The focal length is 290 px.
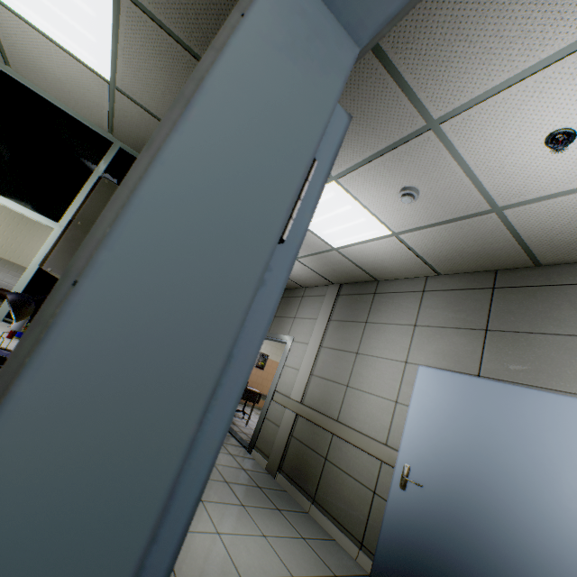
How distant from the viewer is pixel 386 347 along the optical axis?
12.7 feet

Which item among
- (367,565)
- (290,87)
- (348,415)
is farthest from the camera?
(348,415)

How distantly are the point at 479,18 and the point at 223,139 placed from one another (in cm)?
177

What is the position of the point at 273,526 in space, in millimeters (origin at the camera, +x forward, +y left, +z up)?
(2975, 153, -2459)

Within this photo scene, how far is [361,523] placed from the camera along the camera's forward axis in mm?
3098

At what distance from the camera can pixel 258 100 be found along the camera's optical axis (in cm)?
45

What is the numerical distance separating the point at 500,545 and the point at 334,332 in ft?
9.98

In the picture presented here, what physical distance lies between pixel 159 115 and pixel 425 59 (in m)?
2.43

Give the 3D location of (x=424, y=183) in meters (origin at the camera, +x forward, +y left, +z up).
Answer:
(2.43, -1.14, 0.88)

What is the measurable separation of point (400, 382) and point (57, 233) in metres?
4.27

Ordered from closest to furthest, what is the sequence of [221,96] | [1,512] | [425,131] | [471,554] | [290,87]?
1. [1,512]
2. [221,96]
3. [290,87]
4. [425,131]
5. [471,554]

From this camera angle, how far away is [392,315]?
4.04 m

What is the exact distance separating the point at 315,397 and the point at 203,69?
14.9ft

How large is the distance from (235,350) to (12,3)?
3.58 meters

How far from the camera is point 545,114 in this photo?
165 cm

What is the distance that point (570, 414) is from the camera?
2164mm

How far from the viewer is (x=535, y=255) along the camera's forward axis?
2.74 metres

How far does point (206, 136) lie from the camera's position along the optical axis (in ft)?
1.31

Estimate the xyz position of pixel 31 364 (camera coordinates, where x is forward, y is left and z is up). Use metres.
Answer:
(0.29, 0.26, -0.08)

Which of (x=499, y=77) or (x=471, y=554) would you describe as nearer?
(x=499, y=77)

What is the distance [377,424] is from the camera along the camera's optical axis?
11.4ft

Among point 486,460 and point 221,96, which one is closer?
point 221,96

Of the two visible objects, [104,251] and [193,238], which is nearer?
[104,251]
